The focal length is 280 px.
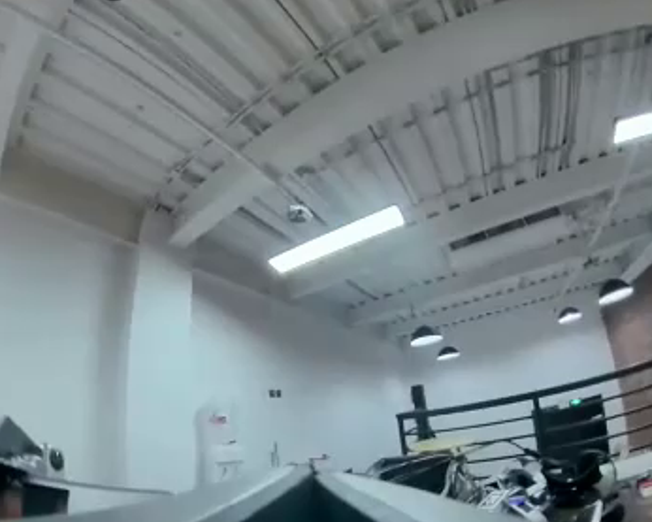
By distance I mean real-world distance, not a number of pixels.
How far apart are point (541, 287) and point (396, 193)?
13.177ft

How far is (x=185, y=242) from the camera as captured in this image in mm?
2399

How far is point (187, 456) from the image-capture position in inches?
68.02

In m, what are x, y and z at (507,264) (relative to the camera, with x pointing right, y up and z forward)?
(2.865, 0.030, 4.124)

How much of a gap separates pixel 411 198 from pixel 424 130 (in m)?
0.831

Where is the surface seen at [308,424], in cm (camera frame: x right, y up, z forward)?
(-22.2, -211.4, 327.0)

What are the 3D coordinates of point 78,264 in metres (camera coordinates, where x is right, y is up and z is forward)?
(-1.941, 0.054, 1.813)

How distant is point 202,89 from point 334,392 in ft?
13.086

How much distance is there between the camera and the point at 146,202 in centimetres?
238.8

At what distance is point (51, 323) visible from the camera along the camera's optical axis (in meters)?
1.502

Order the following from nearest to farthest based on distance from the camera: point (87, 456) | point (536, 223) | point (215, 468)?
point (87, 456), point (215, 468), point (536, 223)

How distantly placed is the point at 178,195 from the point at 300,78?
4.715 ft

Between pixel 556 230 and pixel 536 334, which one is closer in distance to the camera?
pixel 556 230

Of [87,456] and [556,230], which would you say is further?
[556,230]

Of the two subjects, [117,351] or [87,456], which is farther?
[117,351]

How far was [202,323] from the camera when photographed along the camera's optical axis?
2632 millimetres

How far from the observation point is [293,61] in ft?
5.300

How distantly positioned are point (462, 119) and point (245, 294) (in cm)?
279.2

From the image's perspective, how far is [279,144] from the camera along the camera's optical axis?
5.970 feet

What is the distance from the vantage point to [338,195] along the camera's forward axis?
2.730 m

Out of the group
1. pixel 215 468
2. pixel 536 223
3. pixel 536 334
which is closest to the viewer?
pixel 215 468

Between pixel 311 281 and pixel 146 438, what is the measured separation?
2661 millimetres

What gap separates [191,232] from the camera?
7.579 feet
